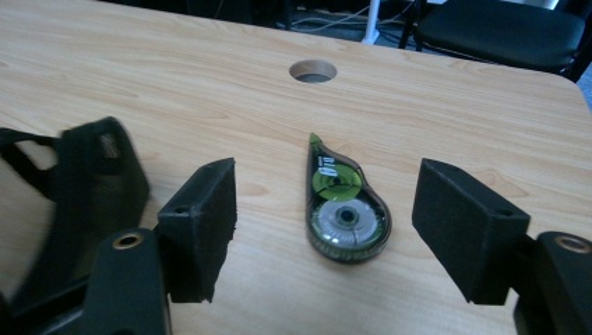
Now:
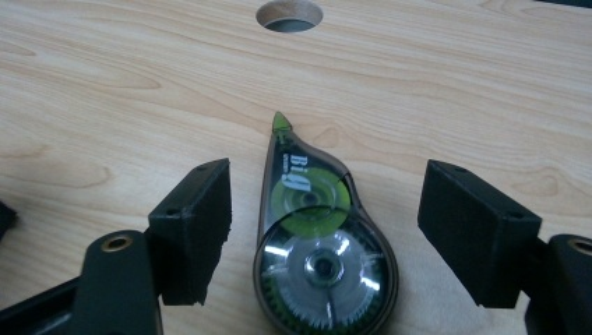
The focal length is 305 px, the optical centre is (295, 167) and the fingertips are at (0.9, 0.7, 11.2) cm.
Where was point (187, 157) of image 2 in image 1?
[252, 160]
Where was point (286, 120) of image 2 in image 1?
[318, 137]
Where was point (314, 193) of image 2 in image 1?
[339, 177]
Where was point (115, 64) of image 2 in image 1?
[194, 103]
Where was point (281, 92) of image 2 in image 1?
[311, 122]
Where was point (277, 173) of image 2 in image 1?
[315, 167]
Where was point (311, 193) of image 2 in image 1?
[337, 177]
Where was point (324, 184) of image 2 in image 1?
[344, 173]
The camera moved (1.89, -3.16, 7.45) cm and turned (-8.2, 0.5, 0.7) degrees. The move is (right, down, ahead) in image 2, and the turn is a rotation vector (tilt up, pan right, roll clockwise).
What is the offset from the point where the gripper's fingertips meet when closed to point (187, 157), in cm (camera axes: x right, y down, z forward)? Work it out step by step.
In image 1: (252, 160)
Lens distortion: small
With the camera's turn undone = (252, 160) rotated by (8.2, -0.5, -0.7) degrees = (248, 116)
Shift in x = 248 - 187 = 61 px
Pixels from centre = 248 - 295 = -47 px
Depth = (focal length * move right - pixels from centre * move ahead) / shift = (305 * 1.89 - (-47) * 7.45) / 61 = (576.45 - (-350.15)) / 61 = 926.6 / 61 = 15.2 cm
Right of the camera = (x - centre x) * depth / focal length = (187 - 295) * 15.2 / 305 = -5.4 cm
Down from the camera = (y - centre y) * depth / focal length = (157 - 167) * 15.2 / 305 = -0.5 cm
Offset = (right, down, depth) - fingertips = (-5.4, -0.5, 15.2) - (0.9, 0.7, 11.2) = (-6.3, -1.2, 4.0) cm
Between the fingers? no
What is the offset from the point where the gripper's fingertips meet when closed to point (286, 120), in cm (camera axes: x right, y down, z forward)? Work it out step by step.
In image 1: (318, 137)
Lens distortion: small
With the camera's turn undone = (318, 137) rotated by (8.2, -0.5, -0.7) degrees = (315, 92)
Shift in x = 315 - 286 = 29 px
Pixels from centre = 315 - 295 = 20 px
Depth = (focal length * move right - pixels from centre * move ahead) / shift = (305 * 1.89 - 20 * 7.45) / 29 = (576.45 - 149) / 29 = 427.45 / 29 = 14.7 cm
Right of the camera = (x - centre x) * depth / focal length = (286 - 295) * 14.7 / 305 = -0.4 cm
Down from the camera = (y - centre y) * depth / focal length = (120 - 167) * 14.7 / 305 = -2.3 cm
Offset = (right, down, depth) - fingertips = (-0.4, -2.3, 14.7) - (0.9, 0.7, 11.2) = (-1.3, -3.0, 3.5) cm
Between the fingers? no
